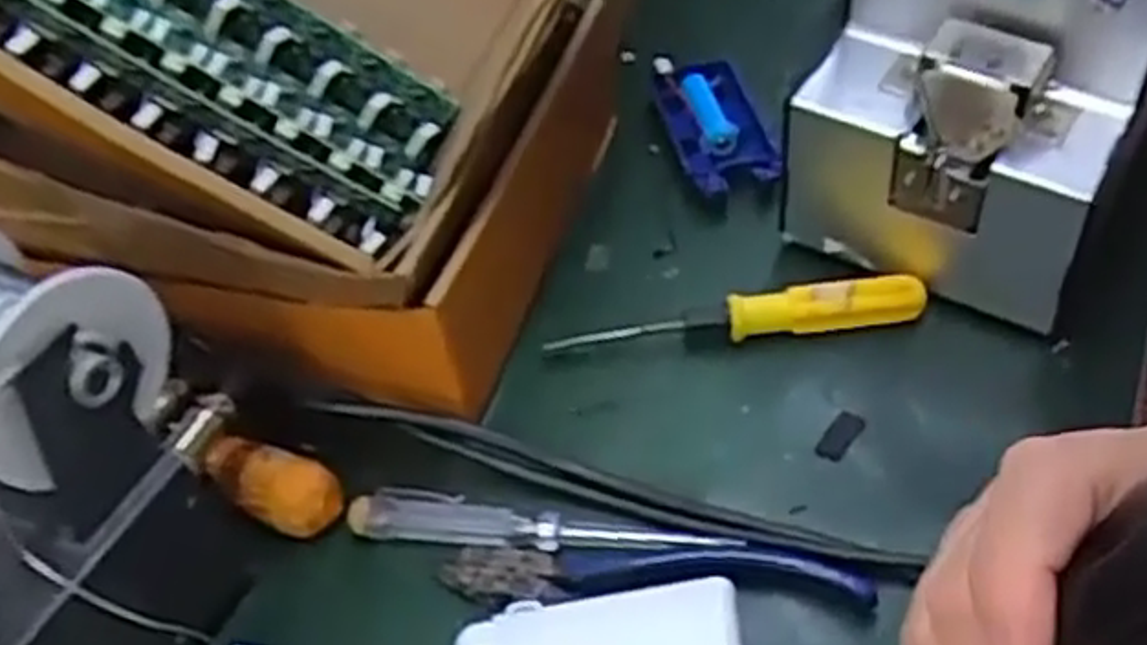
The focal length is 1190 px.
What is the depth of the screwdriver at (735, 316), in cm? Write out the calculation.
Edge pixels: (548, 342), (928, 298)
Actual size across the view ≈ 15.9 cm
Size in pixels = √((928 − 548)² + (342 − 298)²) = 383 px
Depth = focal length × actual size ÷ size in pixels = 1190 × 15.9 ÷ 383 = 49.4 cm
